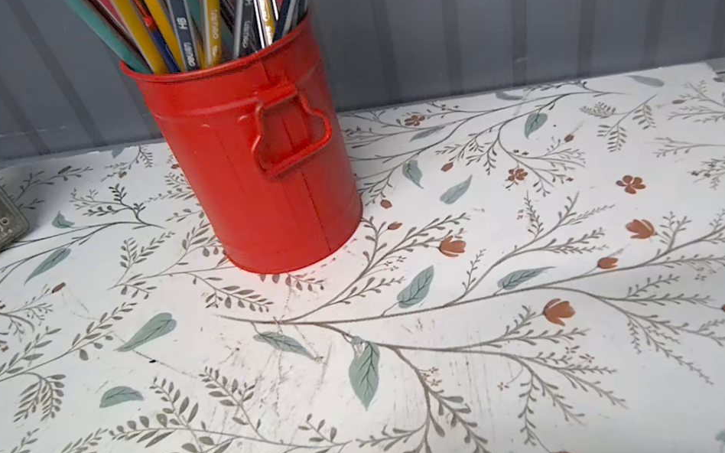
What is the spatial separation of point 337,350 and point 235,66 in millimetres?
130

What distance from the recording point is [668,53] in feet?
1.385

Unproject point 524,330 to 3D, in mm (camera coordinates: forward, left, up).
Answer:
(238, -79, -48)

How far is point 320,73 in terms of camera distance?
10.96 inches

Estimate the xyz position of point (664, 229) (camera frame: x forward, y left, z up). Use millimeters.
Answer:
(263, -166, -1)

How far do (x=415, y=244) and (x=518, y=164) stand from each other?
0.311 ft

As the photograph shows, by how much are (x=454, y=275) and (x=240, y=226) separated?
0.119 metres

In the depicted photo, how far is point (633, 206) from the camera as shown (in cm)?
28.2

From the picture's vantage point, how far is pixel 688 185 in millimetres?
283

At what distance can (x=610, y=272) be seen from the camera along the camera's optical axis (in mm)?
251

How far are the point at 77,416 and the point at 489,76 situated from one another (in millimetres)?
375

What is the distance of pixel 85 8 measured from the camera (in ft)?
0.811

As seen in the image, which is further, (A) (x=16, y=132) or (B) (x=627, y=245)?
(A) (x=16, y=132)

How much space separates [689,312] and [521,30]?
281 millimetres

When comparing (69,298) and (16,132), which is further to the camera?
(16,132)

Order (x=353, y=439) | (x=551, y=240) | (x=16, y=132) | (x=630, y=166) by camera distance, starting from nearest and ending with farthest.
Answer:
(x=353, y=439) < (x=551, y=240) < (x=630, y=166) < (x=16, y=132)

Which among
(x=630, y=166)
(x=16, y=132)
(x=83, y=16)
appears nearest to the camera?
(x=83, y=16)

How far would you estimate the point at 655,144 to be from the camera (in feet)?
1.043

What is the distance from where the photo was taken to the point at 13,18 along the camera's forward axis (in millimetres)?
475

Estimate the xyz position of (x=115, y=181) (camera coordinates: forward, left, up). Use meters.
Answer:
(0.437, 0.186, 0.030)

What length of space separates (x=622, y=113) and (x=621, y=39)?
0.346 ft

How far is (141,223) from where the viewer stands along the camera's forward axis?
0.387 metres

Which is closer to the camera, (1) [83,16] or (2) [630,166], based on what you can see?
(1) [83,16]
